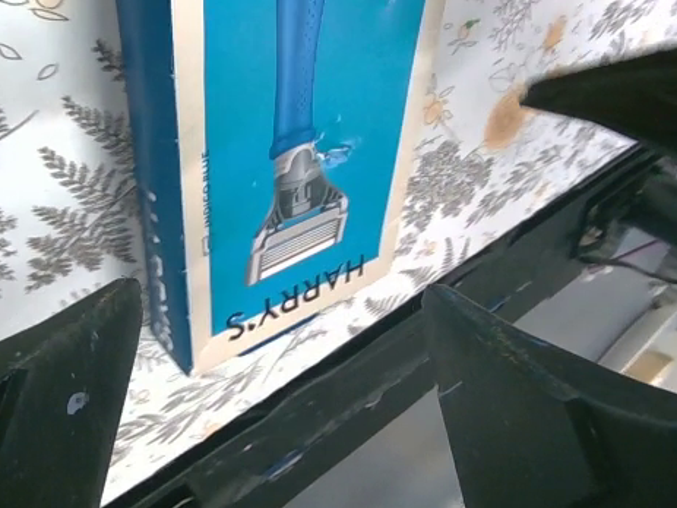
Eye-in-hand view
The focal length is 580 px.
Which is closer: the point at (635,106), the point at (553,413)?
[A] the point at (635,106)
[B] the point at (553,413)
[B] the point at (553,413)
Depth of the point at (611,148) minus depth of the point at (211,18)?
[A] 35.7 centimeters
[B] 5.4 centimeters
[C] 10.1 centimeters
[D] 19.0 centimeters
[A] 35.7 centimeters
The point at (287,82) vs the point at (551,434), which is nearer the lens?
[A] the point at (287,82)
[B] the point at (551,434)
[B] the point at (551,434)
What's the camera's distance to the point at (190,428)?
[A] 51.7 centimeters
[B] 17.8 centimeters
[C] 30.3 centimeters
[C] 30.3 centimeters
